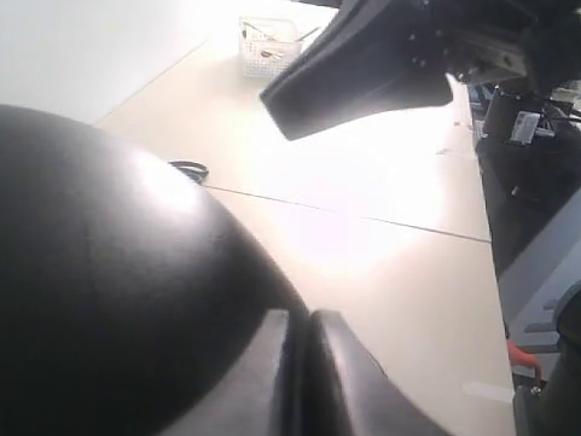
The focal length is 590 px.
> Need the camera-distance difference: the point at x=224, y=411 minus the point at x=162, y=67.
-110.2 cm
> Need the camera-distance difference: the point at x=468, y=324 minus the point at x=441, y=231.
-14.8 cm
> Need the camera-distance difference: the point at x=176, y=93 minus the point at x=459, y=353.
53.1 cm
